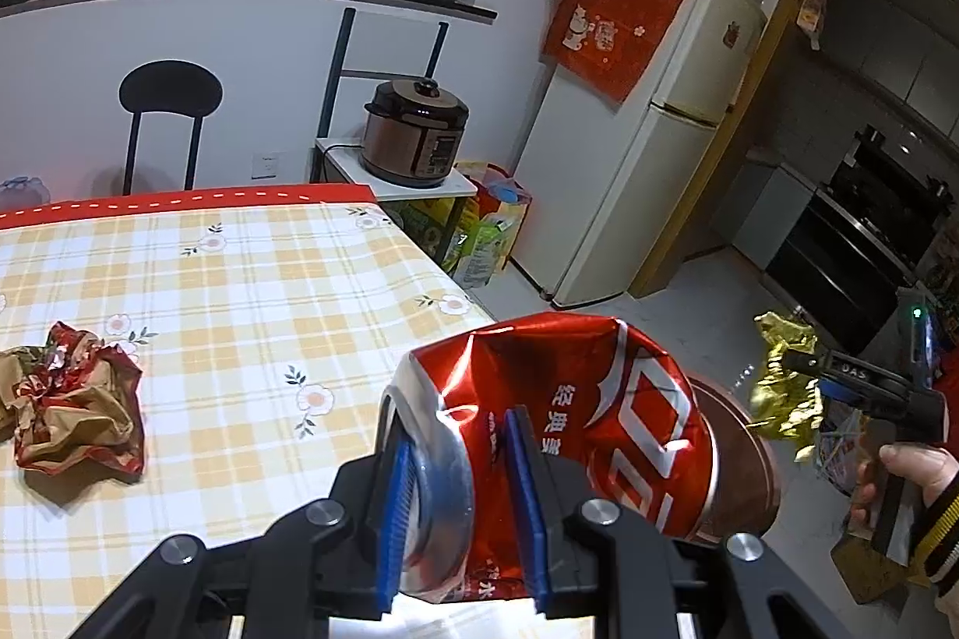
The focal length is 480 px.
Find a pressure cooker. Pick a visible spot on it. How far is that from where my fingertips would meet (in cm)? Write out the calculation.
Where the fingertips would meet: at (459, 430), depth ≈ 13.1 cm
Pressure cooker: at (416, 133), depth ≈ 118.2 cm
Forward = object depth − fingertip depth = 118.2 − 13.1 = 105.1 cm
Right of the fingertips ≈ -11.2 cm
Down from the fingertips ≈ -47.7 cm
Total distance = √(forward² + right² + down²) = √(105.1² + (-11.2)² + (-47.7)²) = 116.0 cm
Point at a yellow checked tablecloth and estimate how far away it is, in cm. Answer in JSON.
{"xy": [240, 287], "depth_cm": 42.5}
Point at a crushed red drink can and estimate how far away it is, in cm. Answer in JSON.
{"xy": [561, 419], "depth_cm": 12.7}
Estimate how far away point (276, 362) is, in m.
0.375
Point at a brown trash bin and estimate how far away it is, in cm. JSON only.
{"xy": [740, 451], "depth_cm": 54.1}
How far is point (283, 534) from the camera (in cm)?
6.8
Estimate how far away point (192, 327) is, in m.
0.371
